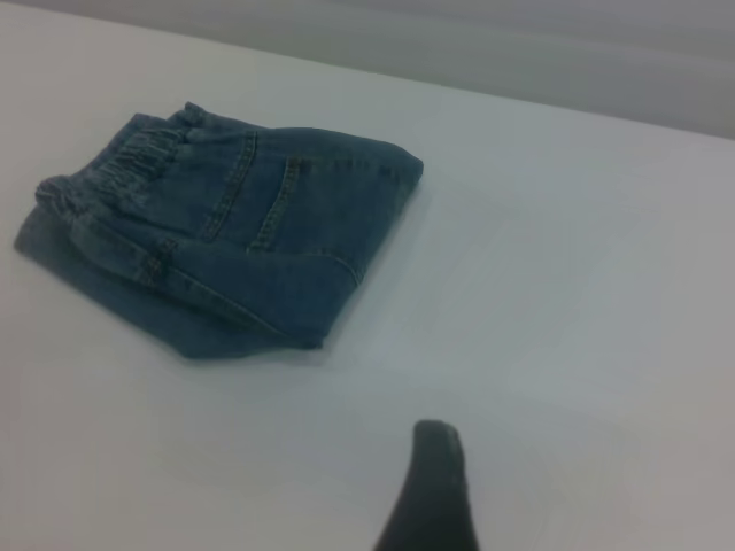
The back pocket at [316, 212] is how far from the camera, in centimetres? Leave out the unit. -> 59.2
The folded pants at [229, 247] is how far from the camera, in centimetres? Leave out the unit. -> 55.3
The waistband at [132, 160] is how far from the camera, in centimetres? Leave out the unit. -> 61.7
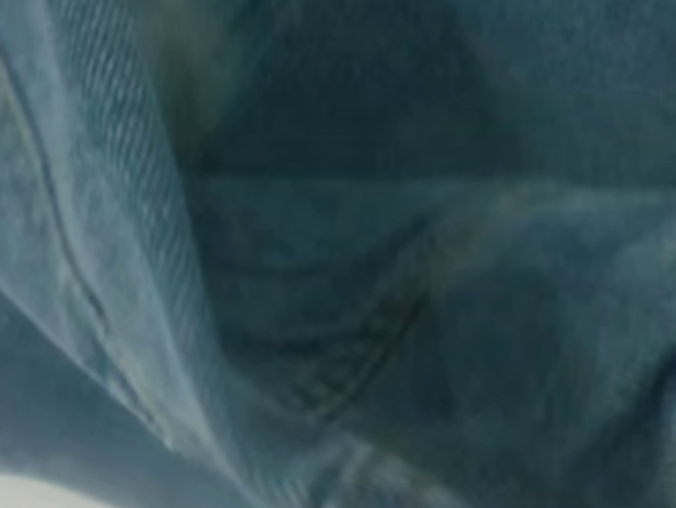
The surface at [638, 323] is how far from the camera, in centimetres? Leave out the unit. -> 24.4
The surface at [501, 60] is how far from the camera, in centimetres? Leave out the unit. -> 27.7
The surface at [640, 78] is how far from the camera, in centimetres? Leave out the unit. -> 26.2
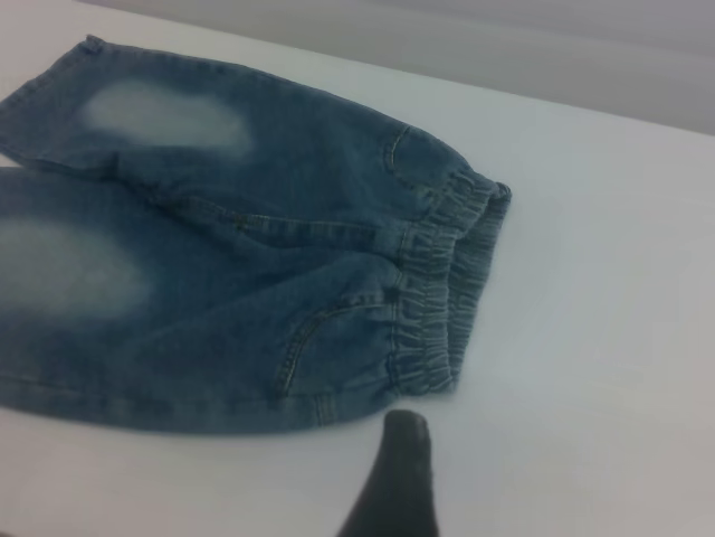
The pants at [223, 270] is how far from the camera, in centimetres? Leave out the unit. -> 53.9
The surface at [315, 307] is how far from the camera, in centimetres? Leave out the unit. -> 50.3
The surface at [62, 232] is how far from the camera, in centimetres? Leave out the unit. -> 57.3
